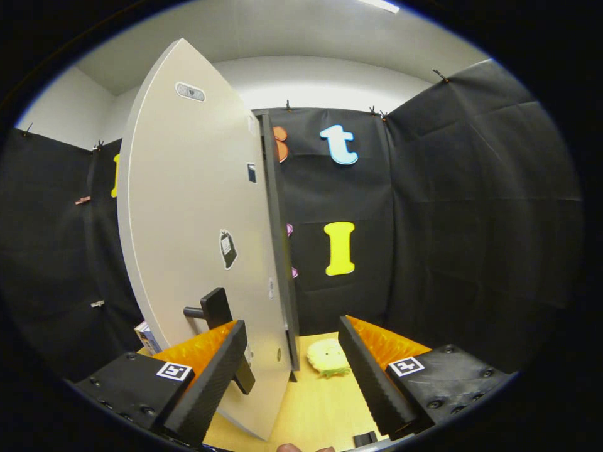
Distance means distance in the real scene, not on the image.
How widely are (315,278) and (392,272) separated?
0.439 meters

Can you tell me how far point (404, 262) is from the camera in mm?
982

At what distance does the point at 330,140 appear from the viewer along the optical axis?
99.4 cm

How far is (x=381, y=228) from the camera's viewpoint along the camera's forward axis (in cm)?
102.9

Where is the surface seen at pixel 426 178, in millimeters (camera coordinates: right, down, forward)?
(600, -264, 831)

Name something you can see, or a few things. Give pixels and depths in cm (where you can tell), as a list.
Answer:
- dark handle (218, 314)
- small box (147, 337): 47.8 cm
- small dark tag (227, 248)
- white ceiling (291, 31)
- small oval fitting (189, 91)
- shoe cabinet door (196, 239)

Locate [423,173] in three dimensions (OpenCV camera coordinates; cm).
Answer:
(59.3, -29.7, 84.9)

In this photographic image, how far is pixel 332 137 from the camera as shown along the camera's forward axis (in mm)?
995

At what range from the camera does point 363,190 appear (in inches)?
40.03

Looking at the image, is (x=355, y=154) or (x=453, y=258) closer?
(x=453, y=258)

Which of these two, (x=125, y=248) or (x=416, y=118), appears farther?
(x=416, y=118)

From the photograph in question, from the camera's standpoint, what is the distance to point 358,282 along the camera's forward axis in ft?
3.347

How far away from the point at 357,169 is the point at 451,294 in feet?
2.775

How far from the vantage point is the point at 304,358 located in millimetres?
642

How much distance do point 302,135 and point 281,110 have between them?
0.227 metres

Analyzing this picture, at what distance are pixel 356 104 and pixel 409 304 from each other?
4.502 feet

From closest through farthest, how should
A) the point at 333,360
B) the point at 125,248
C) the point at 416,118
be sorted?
the point at 125,248 → the point at 333,360 → the point at 416,118

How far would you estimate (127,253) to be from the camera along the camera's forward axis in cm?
8.7
